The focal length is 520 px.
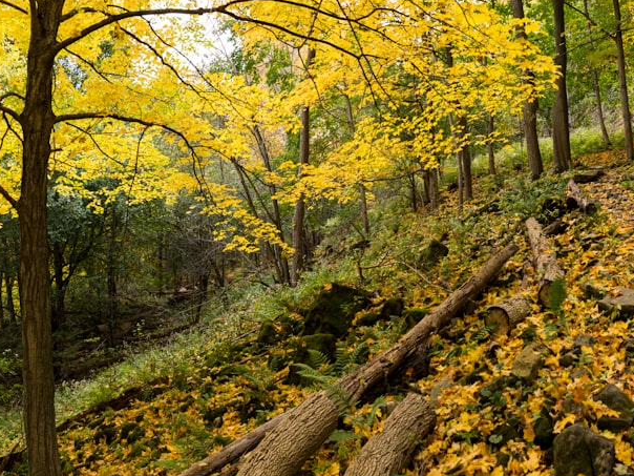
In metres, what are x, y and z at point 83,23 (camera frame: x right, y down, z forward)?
(-2.65, -2.48, 6.48)

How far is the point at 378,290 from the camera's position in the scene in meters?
8.93

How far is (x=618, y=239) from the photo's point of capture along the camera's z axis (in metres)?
7.35

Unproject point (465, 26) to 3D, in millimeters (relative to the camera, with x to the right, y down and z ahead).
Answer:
(1526, -2164, 5163)

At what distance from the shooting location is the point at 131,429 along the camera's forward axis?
775 cm

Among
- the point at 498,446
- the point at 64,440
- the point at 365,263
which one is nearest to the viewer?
the point at 498,446

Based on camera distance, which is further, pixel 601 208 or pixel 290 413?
pixel 601 208

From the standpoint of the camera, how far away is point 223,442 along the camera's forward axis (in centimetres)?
597

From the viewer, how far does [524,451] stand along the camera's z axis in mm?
3713

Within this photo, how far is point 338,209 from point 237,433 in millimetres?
17485

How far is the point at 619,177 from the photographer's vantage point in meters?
11.7

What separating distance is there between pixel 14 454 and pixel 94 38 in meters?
6.06

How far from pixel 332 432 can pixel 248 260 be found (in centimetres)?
1273

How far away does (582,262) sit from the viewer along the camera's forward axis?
23.0 feet

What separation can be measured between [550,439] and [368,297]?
4.85 meters

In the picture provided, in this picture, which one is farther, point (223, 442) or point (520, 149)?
point (520, 149)

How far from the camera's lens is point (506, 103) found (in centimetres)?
1081

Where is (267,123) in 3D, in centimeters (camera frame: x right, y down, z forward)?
(-97, -234, 1090)

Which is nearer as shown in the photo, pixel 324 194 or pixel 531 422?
pixel 531 422

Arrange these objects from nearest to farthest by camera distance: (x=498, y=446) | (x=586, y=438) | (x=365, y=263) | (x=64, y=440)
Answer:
1. (x=586, y=438)
2. (x=498, y=446)
3. (x=64, y=440)
4. (x=365, y=263)

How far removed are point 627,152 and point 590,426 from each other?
41.5 feet

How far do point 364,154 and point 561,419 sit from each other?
9.54 meters

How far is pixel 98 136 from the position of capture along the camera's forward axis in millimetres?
7984
